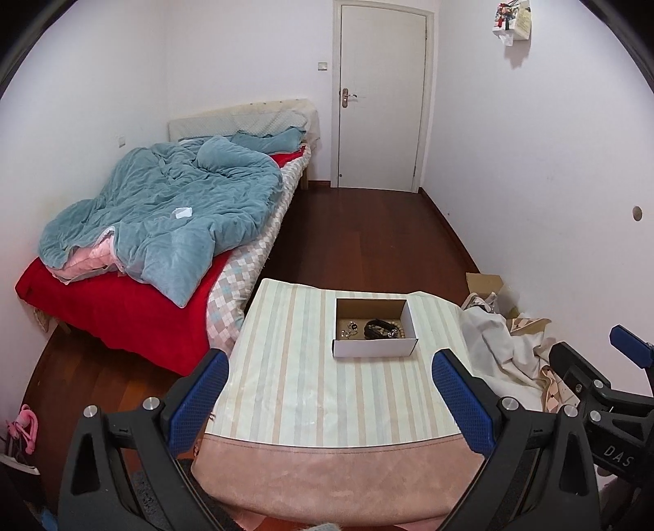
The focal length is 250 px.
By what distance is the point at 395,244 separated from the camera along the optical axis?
5.670 feet

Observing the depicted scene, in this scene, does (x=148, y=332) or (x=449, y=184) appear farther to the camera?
(x=449, y=184)

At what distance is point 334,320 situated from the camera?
546 mm

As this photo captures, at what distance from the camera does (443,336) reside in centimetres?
58.8

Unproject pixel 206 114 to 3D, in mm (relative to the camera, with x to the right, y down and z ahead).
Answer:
(-1237, -1644, 1916)

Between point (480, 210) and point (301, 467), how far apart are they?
1.61 meters

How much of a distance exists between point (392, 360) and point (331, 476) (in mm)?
293

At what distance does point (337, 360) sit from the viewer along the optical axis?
542mm

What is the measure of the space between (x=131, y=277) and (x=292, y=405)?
2.084ft

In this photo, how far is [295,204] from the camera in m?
2.19

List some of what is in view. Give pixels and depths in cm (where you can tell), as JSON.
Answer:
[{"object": "black bracelet", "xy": [378, 328]}, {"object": "striped cloth-covered table", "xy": [311, 392], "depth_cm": 48.0}, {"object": "white cardboard box", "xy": [374, 348], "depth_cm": 52.1}]

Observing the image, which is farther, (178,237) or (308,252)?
(308,252)

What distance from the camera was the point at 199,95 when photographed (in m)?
1.83

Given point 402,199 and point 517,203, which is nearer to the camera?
point 517,203

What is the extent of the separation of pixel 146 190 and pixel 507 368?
2.01 meters

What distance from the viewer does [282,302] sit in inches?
26.59

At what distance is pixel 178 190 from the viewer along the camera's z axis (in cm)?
110.9

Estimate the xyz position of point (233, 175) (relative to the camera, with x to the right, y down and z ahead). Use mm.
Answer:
(-521, -553, 1219)
